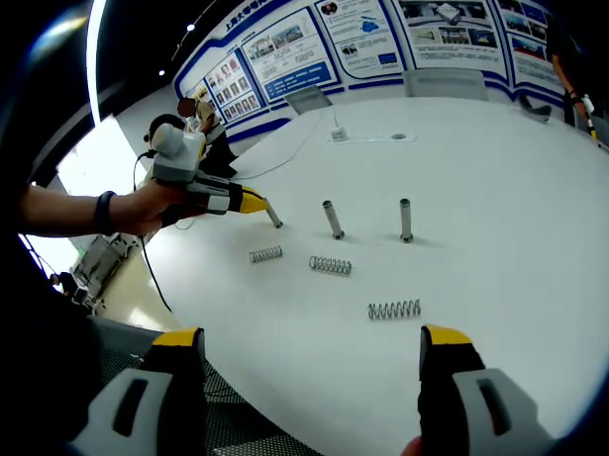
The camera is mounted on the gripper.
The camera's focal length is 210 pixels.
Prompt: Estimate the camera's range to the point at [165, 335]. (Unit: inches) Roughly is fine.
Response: 3 inches

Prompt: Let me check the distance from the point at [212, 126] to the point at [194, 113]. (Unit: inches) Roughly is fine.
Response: 11 inches

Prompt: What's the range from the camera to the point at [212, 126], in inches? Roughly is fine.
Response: 81 inches

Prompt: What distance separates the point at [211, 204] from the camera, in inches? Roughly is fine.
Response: 10 inches

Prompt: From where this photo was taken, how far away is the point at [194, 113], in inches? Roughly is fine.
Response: 73 inches

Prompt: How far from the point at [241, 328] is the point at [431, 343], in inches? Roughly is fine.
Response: 9 inches

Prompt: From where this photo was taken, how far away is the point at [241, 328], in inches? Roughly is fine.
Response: 9 inches

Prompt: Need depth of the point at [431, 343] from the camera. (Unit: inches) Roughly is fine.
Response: 3 inches

